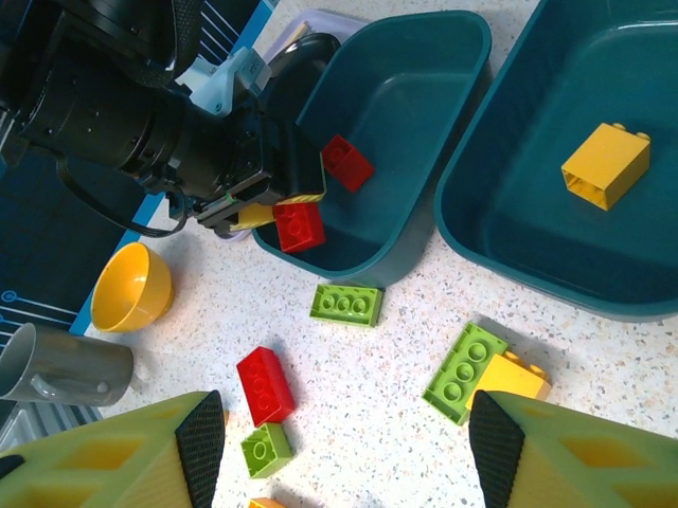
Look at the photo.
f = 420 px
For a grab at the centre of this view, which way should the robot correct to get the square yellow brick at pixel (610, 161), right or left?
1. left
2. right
2. right
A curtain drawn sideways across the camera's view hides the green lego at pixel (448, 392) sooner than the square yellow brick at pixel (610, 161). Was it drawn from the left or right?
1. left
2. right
1. left
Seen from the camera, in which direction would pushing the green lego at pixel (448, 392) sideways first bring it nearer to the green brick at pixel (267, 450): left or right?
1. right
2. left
2. left
